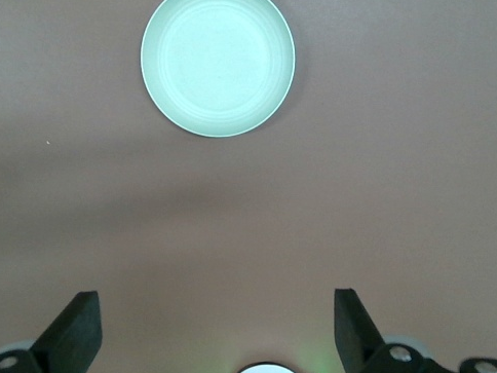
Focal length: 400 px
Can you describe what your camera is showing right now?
A round, pale mint-green plate lies on a plain brownish-grey surface, with my two dark gripper fingers at the bottom corners and part of a white rounded thing at the bottom edge.
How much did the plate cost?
I can't tell that from the photo.
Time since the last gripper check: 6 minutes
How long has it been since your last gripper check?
6 minutes.
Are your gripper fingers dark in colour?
Yes, they are.
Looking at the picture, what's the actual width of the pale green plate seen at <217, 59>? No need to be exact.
~23 cm.
